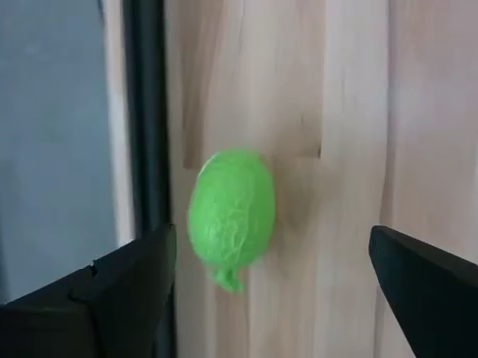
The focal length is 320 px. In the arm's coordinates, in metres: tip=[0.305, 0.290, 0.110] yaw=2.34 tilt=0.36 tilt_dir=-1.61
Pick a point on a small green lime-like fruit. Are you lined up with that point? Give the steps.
Small green lime-like fruit: pixel (230, 216)
Spot straight below the gripper: (301, 198)
Offset right in the picture: about -0.031 m
Offset up in the picture: about -0.003 m
Picture right, in the arm's axes = (cos(yaw), sin(yaw)) = (cos(2.34), sin(2.34)) = (-0.696, 0.718)
Picture up, in the arm's axes = (-sin(yaw), cos(yaw)) = (-0.718, -0.696)
Move = offset right * picture right + offset up * picture up = -0.031 * (-0.696, 0.718) + (-0.003) * (-0.718, -0.696) = (0.024, -0.020) m
Target = tip + move = (0.305, 0.290) + (0.024, -0.020) = (0.329, 0.270) m
Length of the move = sqrt(0.024^2 + (-0.020)^2) = 0.031 m
Lined up (within 0.02 m)? 0.031 >= 0.02, so no
